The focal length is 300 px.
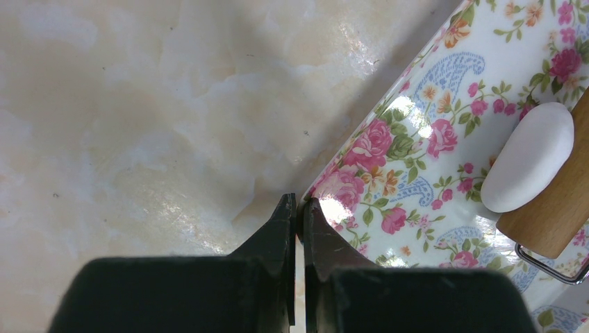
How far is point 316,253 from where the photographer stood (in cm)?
7.9

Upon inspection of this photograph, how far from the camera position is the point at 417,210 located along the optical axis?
165 mm

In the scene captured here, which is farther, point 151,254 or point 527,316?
point 151,254

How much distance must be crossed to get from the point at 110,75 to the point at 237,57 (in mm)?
53

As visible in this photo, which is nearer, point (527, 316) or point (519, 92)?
point (527, 316)

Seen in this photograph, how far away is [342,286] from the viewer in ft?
0.110

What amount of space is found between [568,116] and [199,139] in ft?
0.574

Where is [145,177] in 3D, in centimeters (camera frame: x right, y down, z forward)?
(-7.1, 0.5, 13.7)

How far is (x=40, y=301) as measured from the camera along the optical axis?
0.475 feet

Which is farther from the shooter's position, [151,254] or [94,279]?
[151,254]

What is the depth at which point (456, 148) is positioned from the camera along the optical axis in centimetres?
15.8

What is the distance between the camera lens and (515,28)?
146mm

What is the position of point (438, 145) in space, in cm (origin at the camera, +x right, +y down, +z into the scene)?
(7.3, -1.1, 15.6)

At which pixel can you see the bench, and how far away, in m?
[124, 104], 0.127 m

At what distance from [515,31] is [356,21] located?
8.2 centimetres

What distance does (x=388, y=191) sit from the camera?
158 millimetres

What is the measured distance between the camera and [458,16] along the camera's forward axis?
0.140 meters

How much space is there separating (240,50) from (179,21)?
0.027 metres
